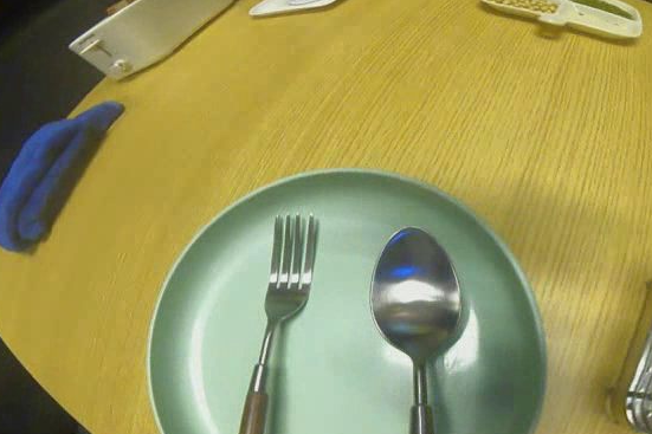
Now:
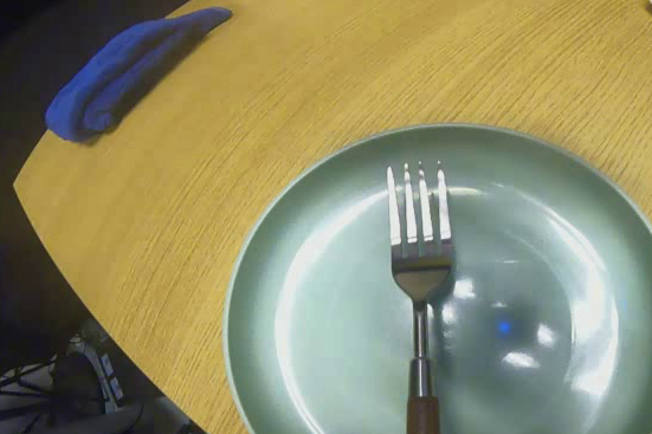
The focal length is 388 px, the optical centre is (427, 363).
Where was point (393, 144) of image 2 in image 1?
[254, 205]
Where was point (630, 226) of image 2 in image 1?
[458, 217]
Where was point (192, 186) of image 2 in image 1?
[117, 276]
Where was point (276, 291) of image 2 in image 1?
[186, 350]
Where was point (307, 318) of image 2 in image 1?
[215, 368]
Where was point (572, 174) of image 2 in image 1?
[395, 188]
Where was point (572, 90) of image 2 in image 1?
[400, 113]
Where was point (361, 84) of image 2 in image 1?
[228, 161]
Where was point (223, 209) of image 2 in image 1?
[142, 292]
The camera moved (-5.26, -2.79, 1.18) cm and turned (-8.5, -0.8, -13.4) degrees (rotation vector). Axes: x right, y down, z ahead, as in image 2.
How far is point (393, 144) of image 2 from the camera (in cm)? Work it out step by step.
Match in image 1: (254, 205)
Lens distortion: too large to triangulate
Depth by eye ~ 15.0 cm
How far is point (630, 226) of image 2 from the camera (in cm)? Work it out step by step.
Match in image 1: (458, 217)
Lens distortion: too large to triangulate
Depth by eye ~ 14.7 cm
